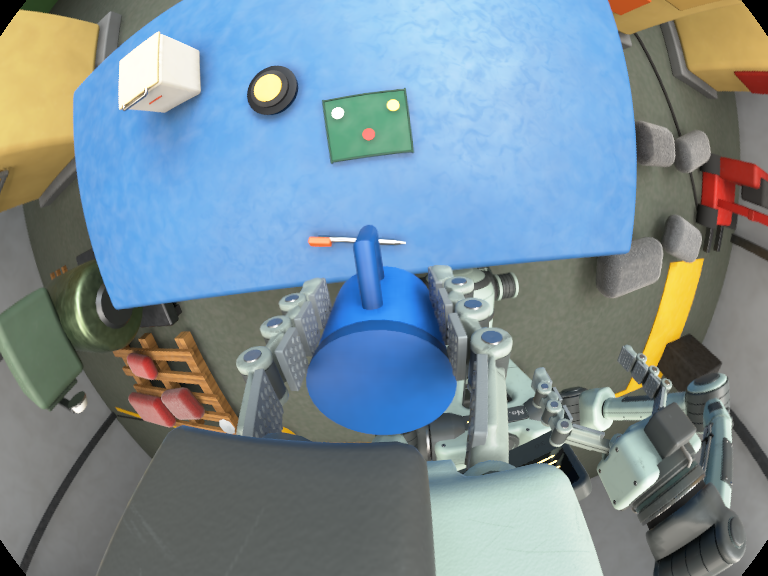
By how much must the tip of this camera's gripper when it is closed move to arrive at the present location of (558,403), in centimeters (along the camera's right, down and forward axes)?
(15.8, 9.4, 4.6)

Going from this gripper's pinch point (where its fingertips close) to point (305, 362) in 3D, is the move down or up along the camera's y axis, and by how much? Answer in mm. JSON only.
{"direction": "down", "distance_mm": 26}

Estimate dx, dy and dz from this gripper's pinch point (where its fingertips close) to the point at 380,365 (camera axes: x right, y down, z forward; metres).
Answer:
(0.002, 0.025, -0.034)

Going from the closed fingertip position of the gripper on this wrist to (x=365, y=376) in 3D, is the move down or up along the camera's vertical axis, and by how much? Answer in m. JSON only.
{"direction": "down", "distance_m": 0.032}

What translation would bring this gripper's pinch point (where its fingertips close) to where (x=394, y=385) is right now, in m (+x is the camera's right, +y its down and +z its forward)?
(0.009, 0.037, -0.029)

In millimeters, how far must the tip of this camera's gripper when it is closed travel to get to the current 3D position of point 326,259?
426

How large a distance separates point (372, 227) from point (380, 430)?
0.358ft

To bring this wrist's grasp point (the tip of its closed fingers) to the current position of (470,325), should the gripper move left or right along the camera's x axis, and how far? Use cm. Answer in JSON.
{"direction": "right", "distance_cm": 3.6}

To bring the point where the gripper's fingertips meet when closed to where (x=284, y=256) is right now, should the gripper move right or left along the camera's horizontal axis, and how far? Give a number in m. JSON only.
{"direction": "left", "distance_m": 0.205}

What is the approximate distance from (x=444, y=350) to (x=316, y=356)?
0.06 meters

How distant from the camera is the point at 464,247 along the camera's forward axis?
1.767 feet

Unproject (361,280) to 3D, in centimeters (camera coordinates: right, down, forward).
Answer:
(-1.0, -0.3, 12.3)

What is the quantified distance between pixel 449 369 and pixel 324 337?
6.0cm

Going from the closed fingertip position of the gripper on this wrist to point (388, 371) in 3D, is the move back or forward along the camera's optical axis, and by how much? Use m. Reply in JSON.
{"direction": "back", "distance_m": 0.032}

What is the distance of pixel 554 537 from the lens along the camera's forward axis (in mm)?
22

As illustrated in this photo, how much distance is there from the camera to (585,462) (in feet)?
8.39

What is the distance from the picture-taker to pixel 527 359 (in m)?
1.72

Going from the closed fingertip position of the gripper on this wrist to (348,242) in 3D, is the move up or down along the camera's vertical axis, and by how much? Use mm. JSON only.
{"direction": "up", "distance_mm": 96}

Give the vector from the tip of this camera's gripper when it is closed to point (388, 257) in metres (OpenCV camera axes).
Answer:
(0.013, -0.069, 0.402)

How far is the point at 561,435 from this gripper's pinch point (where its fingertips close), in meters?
0.19
